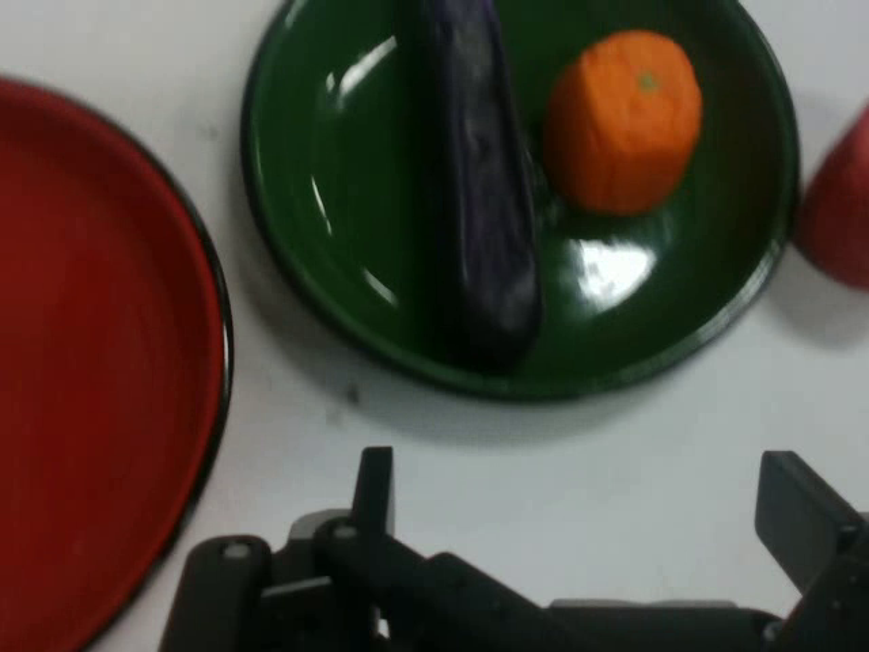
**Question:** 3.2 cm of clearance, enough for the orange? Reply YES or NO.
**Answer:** NO

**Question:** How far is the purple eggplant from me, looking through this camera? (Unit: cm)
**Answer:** 31.3 cm

